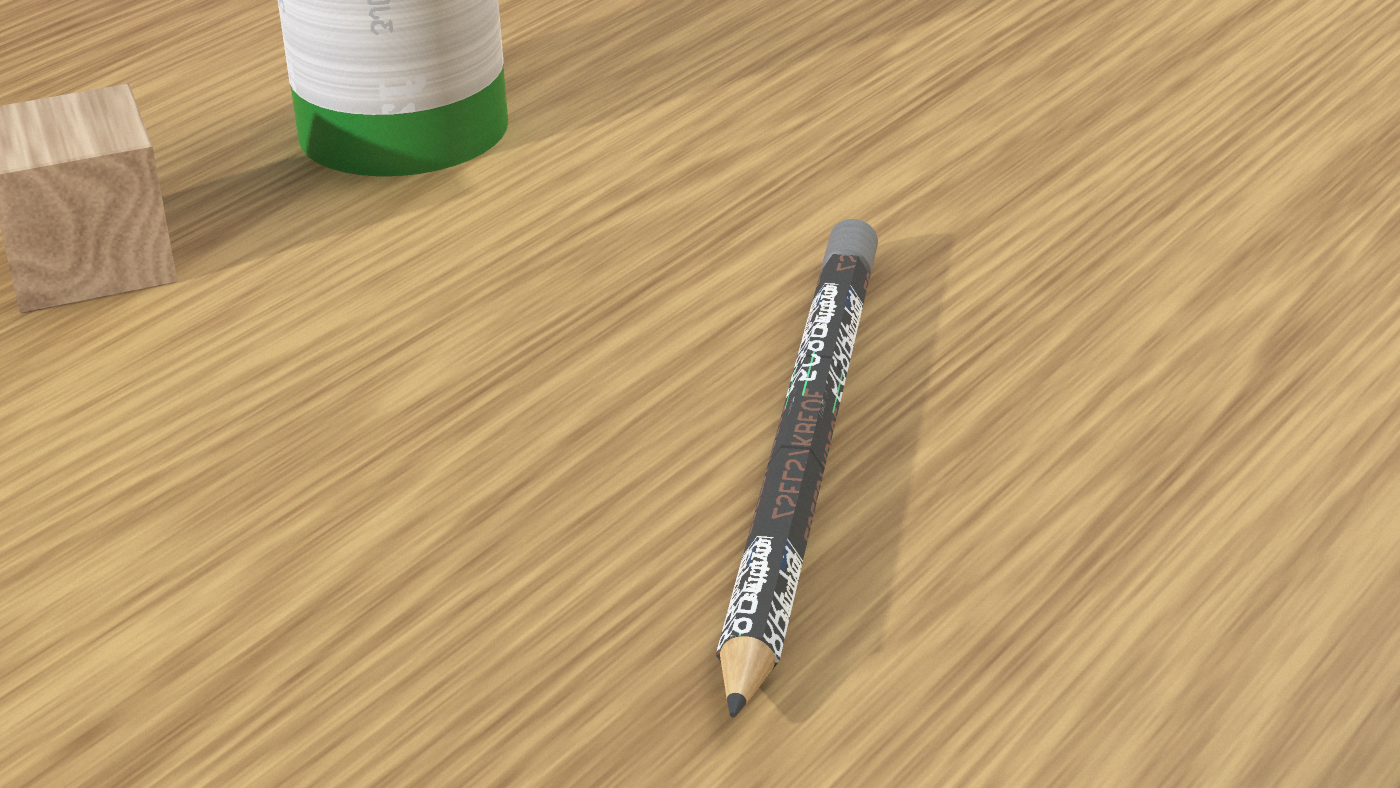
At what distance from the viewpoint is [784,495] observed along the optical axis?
0.36 metres

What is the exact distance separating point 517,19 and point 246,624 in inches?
9.55

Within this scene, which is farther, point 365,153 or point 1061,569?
point 365,153

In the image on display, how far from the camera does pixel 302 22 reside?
0.47m

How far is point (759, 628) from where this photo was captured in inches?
13.18

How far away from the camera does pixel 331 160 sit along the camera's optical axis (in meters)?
0.49

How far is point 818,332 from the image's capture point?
16.01 inches

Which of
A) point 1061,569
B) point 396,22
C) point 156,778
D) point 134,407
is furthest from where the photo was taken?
point 396,22

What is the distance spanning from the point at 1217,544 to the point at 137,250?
0.719 feet

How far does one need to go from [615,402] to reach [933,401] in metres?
0.06

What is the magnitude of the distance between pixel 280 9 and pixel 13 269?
0.286 feet

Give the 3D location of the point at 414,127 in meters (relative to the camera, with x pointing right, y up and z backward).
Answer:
(-0.062, 0.058, -0.480)

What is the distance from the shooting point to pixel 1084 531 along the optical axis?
0.37m

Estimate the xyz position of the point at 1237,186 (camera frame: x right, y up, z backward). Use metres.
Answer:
(0.114, 0.044, -0.469)

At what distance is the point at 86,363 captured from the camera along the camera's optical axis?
1.389 feet

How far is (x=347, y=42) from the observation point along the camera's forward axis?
1.538ft

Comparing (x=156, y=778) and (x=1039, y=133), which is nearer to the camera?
(x=156, y=778)
